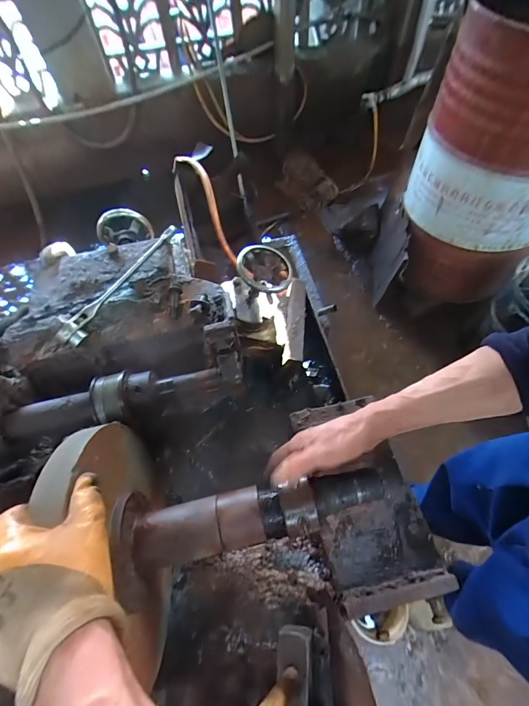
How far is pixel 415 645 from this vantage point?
38.92 inches

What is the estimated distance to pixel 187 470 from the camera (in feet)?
2.596

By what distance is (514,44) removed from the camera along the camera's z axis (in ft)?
2.379

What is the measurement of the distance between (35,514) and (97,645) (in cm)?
12.6

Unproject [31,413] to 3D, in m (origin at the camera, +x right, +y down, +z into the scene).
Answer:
(-0.330, 0.086, 0.463)

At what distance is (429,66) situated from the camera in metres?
1.785

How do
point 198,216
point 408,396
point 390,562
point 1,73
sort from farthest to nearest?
point 1,73 > point 198,216 > point 390,562 > point 408,396

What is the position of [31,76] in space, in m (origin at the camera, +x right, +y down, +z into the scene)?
(-1.271, -1.503, 1.782)

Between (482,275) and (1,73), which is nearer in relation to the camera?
(482,275)

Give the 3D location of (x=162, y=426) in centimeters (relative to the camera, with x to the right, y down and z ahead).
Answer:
(-26.1, 18.8, 83.5)

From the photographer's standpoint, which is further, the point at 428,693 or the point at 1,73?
the point at 1,73

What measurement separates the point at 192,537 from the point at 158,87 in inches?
86.16

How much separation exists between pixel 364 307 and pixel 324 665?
1389 mm

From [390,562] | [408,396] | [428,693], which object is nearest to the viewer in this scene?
[408,396]

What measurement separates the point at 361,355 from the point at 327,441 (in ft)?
3.749

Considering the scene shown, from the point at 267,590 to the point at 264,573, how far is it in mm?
24

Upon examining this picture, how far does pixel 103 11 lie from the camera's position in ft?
5.220

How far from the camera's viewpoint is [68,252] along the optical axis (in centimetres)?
116.2

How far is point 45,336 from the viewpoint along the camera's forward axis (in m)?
0.543

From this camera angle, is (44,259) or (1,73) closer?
(44,259)

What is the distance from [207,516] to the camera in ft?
1.253

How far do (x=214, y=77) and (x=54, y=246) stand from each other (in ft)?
5.183

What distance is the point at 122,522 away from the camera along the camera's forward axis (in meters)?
0.363
